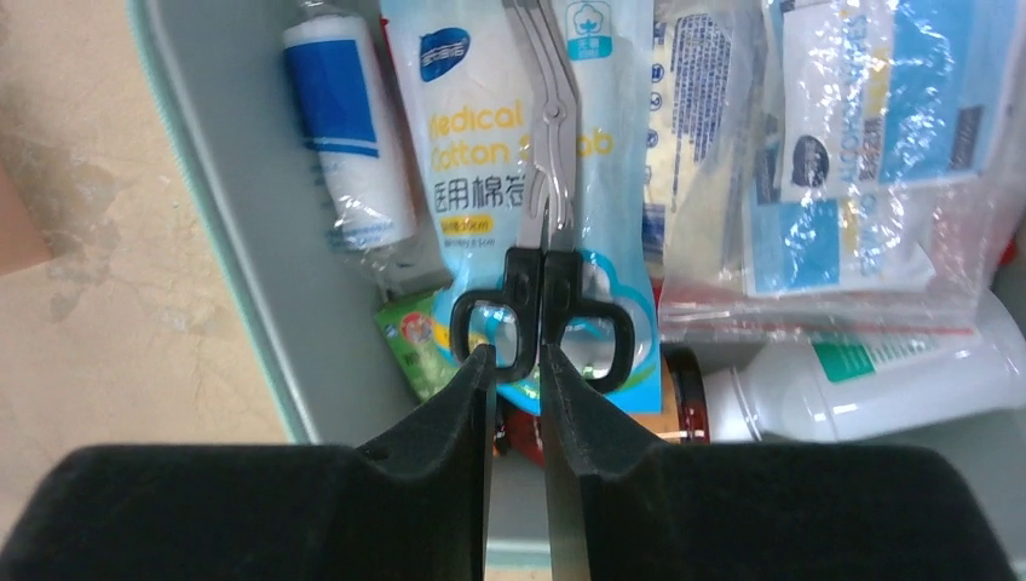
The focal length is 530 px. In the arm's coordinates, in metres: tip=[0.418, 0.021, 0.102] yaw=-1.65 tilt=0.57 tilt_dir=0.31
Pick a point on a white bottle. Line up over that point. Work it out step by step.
White bottle: at (824, 392)
Spot straight below the gripper: (535, 319)
Gap right in the picture ≈ 0.095 m
Gap up in the picture ≈ -0.025 m
Picture right, in the arm's axes = (cos(yaw), sin(yaw)) = (cos(-1.65), sin(-1.65)) = (-0.079, -0.997)
Picture up, in the arm's axes = (-sin(yaw), cos(yaw)) = (0.997, -0.079)
Move = gap right × picture right + gap up × picture up = 0.095 × (-0.079, -0.997) + (-0.025) × (0.997, -0.079) = (-0.032, -0.093) m
Goal = tip + move = (0.418, 0.021) + (-0.032, -0.093) = (0.386, -0.072) m
Distance to move = √((-0.032)² + (-0.093)²) = 0.098 m
Already lined up (within 0.02 m)? 0.098 ≥ 0.02, so no
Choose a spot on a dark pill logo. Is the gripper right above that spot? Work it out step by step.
Dark pill logo: at (810, 151)
Spot straight below the gripper: (535, 319)
Gap right in the picture ≈ 0.075 m
Gap up in the picture ≈ 0.054 m
Picture right, in the arm's axes = (cos(yaw), sin(yaw)) = (cos(-1.65), sin(-1.65)) = (-0.079, -0.997)
Picture up, in the arm's axes = (-sin(yaw), cos(yaw)) = (0.997, -0.079)
Move = gap right × picture right + gap up × picture up = 0.075 × (-0.079, -0.997) + 0.054 × (0.997, -0.079) = (0.048, -0.079) m
Goal = tip + move = (0.418, 0.021) + (0.048, -0.079) = (0.466, -0.058) m
Distance to move = √(0.048² + (-0.079)²) = 0.092 m
Lined up (within 0.02 m)? 0.092 ≥ 0.02, so no
